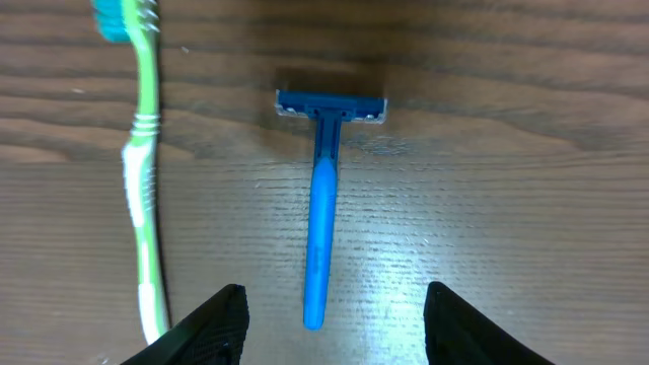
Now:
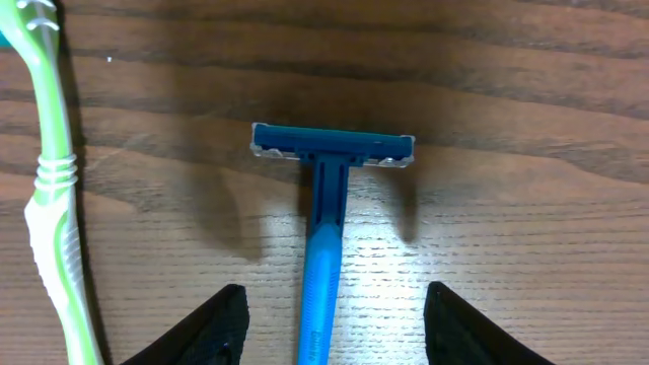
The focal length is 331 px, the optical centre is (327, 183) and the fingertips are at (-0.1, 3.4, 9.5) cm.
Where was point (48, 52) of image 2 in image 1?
[151, 44]
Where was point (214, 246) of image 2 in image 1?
[246, 186]
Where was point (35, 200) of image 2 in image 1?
[131, 143]
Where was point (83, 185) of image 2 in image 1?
[161, 137]
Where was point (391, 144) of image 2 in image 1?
[370, 103]
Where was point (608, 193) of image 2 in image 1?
[540, 147]
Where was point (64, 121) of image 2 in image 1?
[154, 90]
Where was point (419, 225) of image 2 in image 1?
[397, 172]
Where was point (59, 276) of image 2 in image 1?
[139, 201]
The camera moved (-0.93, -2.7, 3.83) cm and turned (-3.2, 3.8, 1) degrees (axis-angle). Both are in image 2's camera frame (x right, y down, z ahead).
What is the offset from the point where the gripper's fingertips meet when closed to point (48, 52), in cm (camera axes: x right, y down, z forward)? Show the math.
In image 1: (151, 44)
Lens distortion: small
Corrected for the turn = (151, 44) rotated by (3.2, -3.8, -1) degrees = (114, 19)
Parallax in x = 114 - 48 = 66 px
Pixels from centre = 114 - 327 = -213 px
Depth = (focal length × move right - pixels from centre × move ahead) / parallax = (331 × (-0.93) - (-213) × 3.83) / 66 = (-307.83 - (-815.79)) / 66 = 507.96 / 66 = 7.7 cm
Right of the camera = (x - centre x) × depth / focal length = (48 - 327) × 7.7 / 331 = -6.5 cm
Down from the camera = (y - centre y) × depth / focal length = (52 - 183) × 7.7 / 331 = -3.0 cm
From the fingertips = (right, down, depth) - fingertips = (-6.5, -3.0, 7.7) - (-0.1, 3.4, 9.5) = (-6.4, -6.4, -1.8) cm
Between the fingers? no
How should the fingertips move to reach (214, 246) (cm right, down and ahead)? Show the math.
In image 1: (246, 186)
Lens distortion: small
Corrected for the turn = (246, 186) rotated by (3.2, -3.8, -1) degrees = (222, 169)
Parallax in y = 169 - 246 = -77 px
Pixels from centre = 169 - 183 = -14 px
Depth = (focal length × move down - pixels from centre × move ahead) / parallax = (331 × (-2.7) - (-14) × 3.83) / (-77) = (-893.7 - (-53.62)) / (-77) = -840.08 / (-77) = 10.9 cm
Right of the camera = (x - centre x) × depth / focal length = (214 - 327) × 10.9 / 331 = -3.7 cm
Down from the camera = (y - centre y) × depth / focal length = (246 - 183) × 10.9 / 331 = 2.1 cm
From the fingertips = (right, down, depth) - fingertips = (-3.7, 2.1, 10.9) - (-0.1, 3.4, 9.5) = (-3.6, -1.3, 1.4) cm
Between the fingers? no
